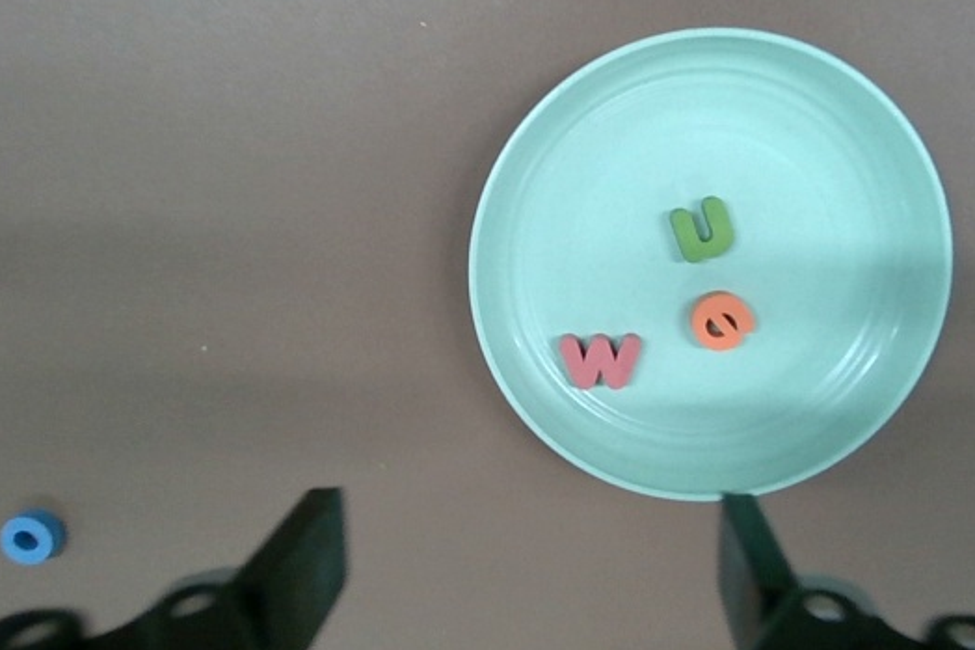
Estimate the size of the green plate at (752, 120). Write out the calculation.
Physical size ≈ 19.8 cm
Edges: (469, 263), (949, 263)
Size in pixels = 949 − 469 = 480 px
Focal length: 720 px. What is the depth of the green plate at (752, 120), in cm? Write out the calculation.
Depth = focal length × physical size / size in pixels = 720 × 19.8 / 480 = 29.7 cm
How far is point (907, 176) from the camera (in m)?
0.293
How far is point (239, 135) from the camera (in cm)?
31.4
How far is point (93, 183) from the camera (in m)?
0.319
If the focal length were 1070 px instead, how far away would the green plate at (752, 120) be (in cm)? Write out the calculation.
Depth = focal length × physical size / size in pixels = 1070 × 19.8 / 480 = 44.1 cm
